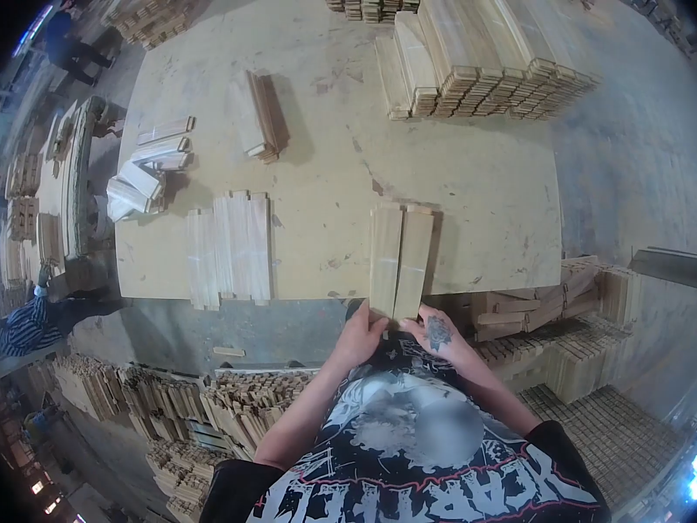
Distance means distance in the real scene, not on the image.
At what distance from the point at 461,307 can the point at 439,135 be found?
1.024 meters

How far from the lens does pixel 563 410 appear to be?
87.6 cm

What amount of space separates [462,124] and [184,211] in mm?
683

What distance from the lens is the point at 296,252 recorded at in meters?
0.560

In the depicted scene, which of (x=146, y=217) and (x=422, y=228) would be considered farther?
(x=146, y=217)

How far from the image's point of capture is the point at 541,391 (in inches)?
43.52

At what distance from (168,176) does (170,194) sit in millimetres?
50

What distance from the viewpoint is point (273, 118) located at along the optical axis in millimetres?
517

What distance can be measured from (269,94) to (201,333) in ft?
5.161

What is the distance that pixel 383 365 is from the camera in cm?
48.4

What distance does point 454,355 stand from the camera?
1.284 feet

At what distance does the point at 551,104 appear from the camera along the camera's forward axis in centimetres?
36.8

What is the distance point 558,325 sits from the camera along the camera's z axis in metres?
1.160

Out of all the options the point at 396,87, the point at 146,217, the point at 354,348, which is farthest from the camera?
the point at 146,217

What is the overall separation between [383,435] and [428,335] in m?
0.207

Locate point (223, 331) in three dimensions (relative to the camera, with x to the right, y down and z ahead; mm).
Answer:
(-799, 437, 1536)

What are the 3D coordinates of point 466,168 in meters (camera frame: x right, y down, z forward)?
(0.249, -0.198, 0.504)

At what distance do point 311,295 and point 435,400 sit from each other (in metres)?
0.338

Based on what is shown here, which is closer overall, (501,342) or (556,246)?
(556,246)

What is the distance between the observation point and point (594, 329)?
0.983 metres

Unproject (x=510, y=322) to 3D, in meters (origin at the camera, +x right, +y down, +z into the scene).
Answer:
(0.714, 0.270, 1.006)

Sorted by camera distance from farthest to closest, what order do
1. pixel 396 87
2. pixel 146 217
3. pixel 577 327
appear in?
1. pixel 577 327
2. pixel 146 217
3. pixel 396 87
